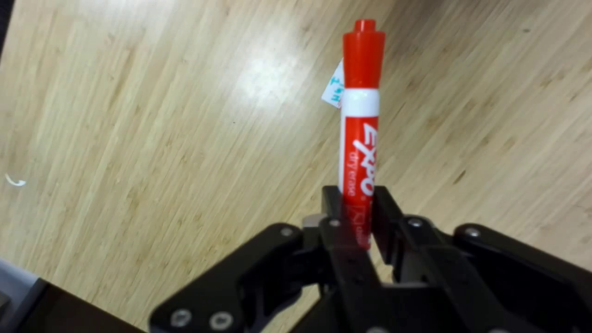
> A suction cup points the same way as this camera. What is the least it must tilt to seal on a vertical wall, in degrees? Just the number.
69
